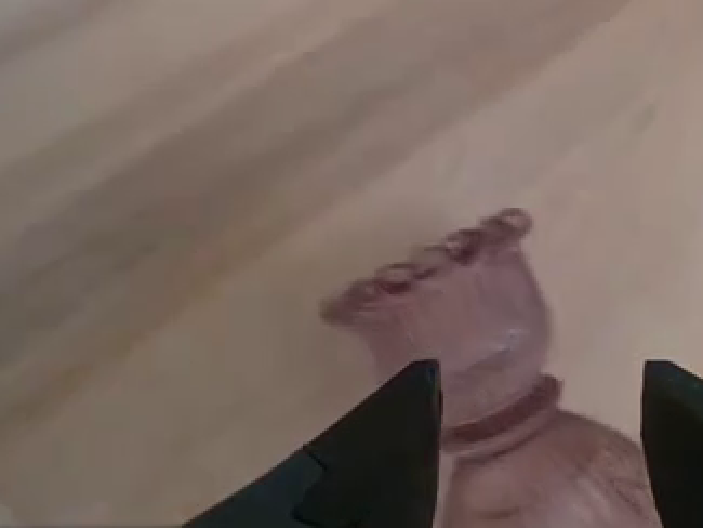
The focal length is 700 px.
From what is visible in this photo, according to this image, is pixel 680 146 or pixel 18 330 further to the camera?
pixel 680 146

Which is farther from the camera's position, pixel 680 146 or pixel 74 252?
pixel 680 146

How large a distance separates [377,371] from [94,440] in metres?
0.050

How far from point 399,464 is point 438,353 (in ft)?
0.179

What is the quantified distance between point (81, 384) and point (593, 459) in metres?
0.098

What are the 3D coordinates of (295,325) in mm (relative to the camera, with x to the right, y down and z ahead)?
(-10, 12, 135)

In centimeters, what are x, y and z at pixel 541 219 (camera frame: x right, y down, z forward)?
(4.1, -1.0, 14.7)

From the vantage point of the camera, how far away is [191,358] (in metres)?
0.131

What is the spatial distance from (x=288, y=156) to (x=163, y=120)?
2.2 centimetres

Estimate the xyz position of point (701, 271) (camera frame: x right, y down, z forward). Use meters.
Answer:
(0.085, 0.002, 0.158)

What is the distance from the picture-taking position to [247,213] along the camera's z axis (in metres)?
0.133

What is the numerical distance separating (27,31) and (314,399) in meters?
0.078

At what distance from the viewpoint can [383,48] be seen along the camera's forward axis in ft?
0.453

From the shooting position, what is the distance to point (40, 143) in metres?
0.125

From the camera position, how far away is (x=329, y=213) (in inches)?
5.37

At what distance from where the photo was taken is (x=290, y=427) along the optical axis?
13.6cm

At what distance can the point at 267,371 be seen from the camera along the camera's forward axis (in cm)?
13.5

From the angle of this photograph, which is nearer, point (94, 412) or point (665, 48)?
point (94, 412)

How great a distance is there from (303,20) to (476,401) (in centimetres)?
7.8

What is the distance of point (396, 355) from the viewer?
13.2 centimetres

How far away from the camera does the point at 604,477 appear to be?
140mm
